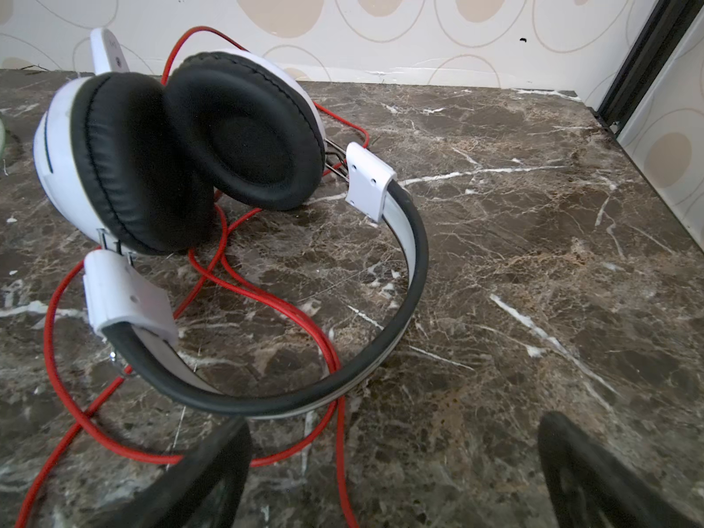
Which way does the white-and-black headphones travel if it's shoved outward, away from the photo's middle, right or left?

left

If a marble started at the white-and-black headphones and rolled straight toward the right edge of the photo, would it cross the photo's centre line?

yes

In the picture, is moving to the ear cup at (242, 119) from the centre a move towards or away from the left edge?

towards

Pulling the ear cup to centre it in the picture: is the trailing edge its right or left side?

left

